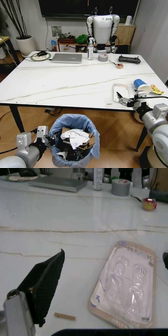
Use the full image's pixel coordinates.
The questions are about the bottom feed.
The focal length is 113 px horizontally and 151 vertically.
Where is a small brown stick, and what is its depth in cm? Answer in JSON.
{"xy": [64, 316], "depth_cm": 18.6}
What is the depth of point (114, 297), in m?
0.215
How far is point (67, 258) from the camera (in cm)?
27.8
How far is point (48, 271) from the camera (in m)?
0.087
